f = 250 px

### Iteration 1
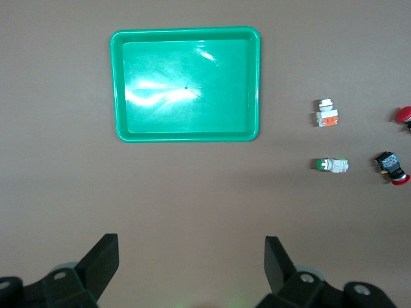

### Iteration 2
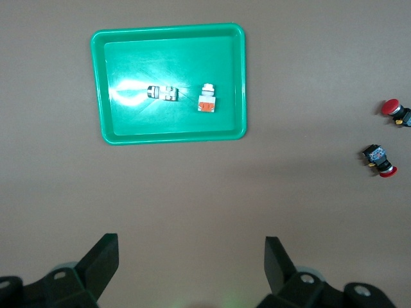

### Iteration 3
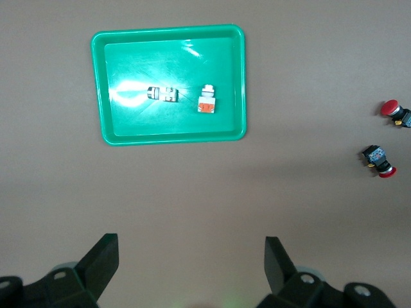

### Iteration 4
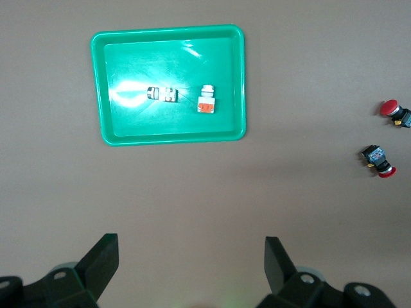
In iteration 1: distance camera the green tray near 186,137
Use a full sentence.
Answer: By my estimate, the green tray near 186,137 is 23.4 in from the camera.
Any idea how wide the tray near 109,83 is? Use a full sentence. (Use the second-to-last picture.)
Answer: The width across the tray near 109,83 works out to 13.2 in.
